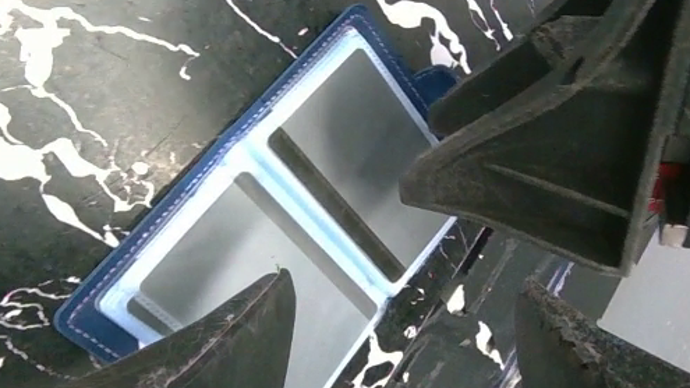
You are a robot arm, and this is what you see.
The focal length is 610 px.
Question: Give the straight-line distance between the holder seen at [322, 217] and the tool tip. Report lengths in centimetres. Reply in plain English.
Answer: Measured at the fingertips, my distance to the holder seen at [322, 217] is 9.1 cm.

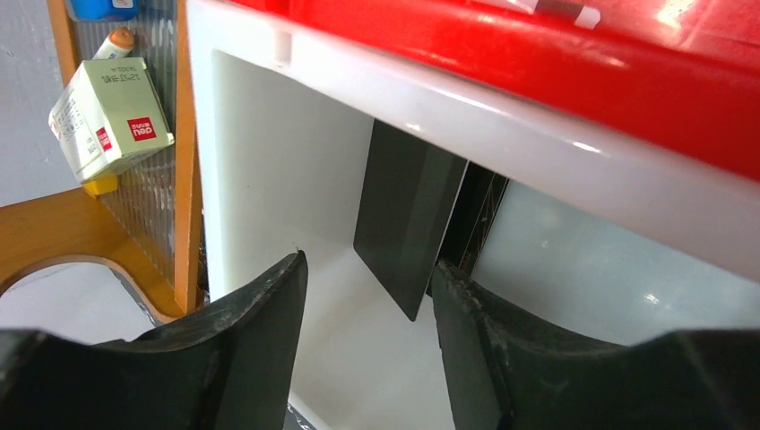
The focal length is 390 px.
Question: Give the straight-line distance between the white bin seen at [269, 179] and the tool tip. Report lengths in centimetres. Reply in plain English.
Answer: Measured at the fingertips, my distance to the white bin seen at [269, 179] is 5.0 cm.

